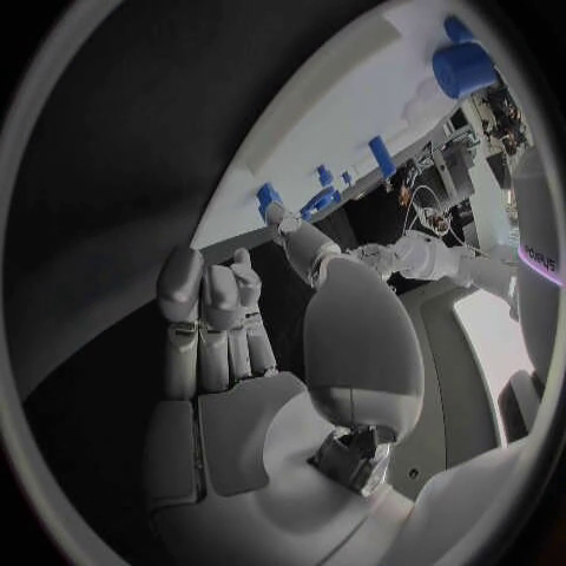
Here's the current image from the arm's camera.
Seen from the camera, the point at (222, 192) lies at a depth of eleven centimetres.
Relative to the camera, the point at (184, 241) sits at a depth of fourteen centimetres.
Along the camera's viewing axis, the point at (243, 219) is nineteen centimetres out.
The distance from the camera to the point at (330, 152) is twelve centimetres.
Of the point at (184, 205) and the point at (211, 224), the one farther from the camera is the point at (211, 224).
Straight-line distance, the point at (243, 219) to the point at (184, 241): seven centimetres.
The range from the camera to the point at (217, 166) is nine centimetres.
